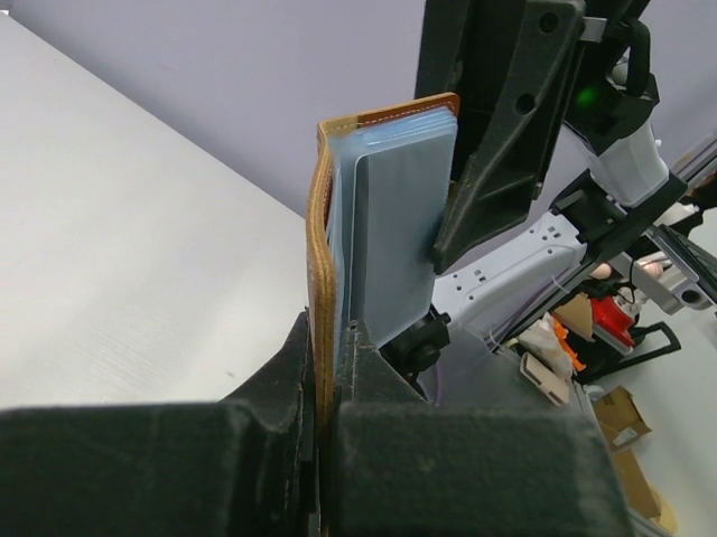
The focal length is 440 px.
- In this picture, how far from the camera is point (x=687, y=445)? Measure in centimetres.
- approximately 209.9 cm
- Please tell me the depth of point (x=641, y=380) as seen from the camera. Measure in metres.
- approximately 2.440 m
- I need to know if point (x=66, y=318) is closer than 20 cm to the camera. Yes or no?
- no
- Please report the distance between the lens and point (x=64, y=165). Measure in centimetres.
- approximately 54.9 cm
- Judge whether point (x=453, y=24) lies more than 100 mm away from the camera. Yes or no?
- yes
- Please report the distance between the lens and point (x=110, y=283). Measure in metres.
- approximately 0.469 m
